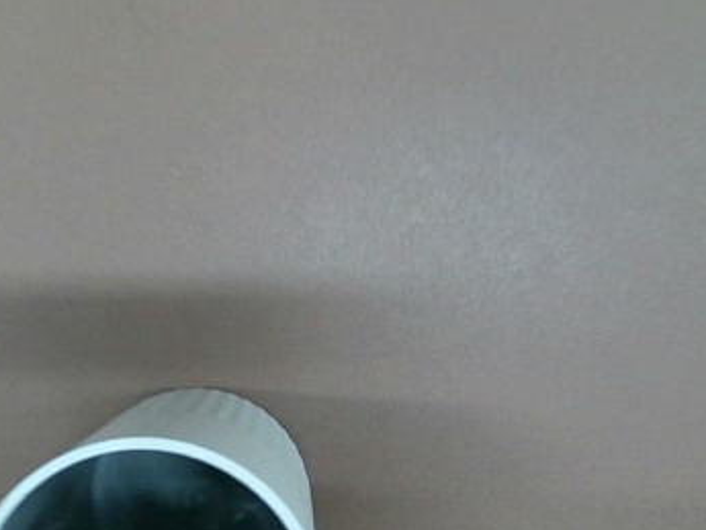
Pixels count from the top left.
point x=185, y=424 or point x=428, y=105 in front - point x=185, y=424
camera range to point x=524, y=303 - 25.9 cm
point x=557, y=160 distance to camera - 25.9 cm
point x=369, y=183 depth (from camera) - 25.6 cm
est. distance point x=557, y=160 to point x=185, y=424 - 14.5 cm
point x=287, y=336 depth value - 25.5 cm
